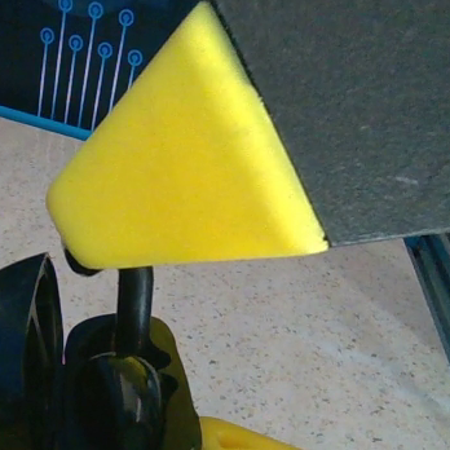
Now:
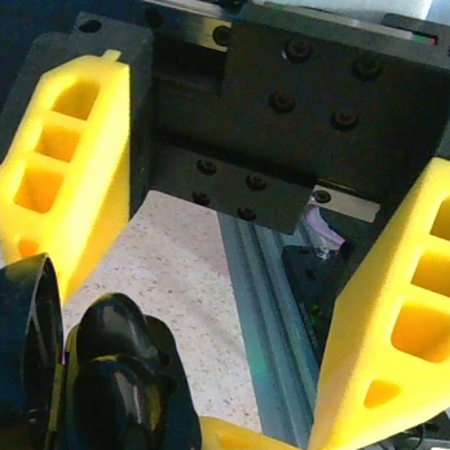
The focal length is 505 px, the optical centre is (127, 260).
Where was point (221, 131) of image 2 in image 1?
out of view
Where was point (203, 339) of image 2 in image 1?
[423, 422]
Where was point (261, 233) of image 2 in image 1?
out of view
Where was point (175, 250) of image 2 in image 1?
[374, 310]
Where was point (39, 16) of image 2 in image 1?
hidden
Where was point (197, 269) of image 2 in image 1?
[403, 337]
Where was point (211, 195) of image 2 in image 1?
moved
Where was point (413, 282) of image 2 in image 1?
out of view
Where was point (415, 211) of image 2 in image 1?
out of view
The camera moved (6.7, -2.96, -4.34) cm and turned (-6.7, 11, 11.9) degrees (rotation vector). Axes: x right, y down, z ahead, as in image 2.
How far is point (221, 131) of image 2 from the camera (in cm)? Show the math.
Match in image 1: out of view, so can't triangulate
Depth by eye ≈ 14.8 cm
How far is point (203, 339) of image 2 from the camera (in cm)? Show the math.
Match in image 1: (423, 422)
Lens distortion: small
Corrected for the turn = (423, 422) rotated by (6.7, -11, -11.9) degrees = (318, 301)
Disparity in x = 318 − 203 = 115 px
Pixels from centre = 318 − 127 = 191 px
Depth = (focal length × move right − pixels from centre × move ahead) / disparity = (505 × 6.7 − 191 × (-4.34)) / 115 = (3383.5 − (-828.94)) / 115 = 4212.44 / 115 = 36.6 cm
